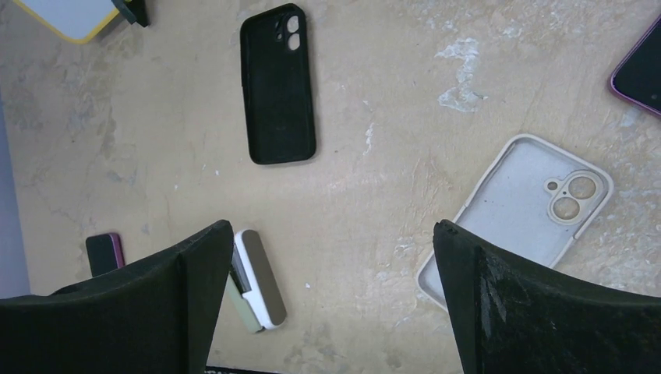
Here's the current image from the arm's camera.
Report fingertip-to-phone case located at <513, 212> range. 175 millimetres
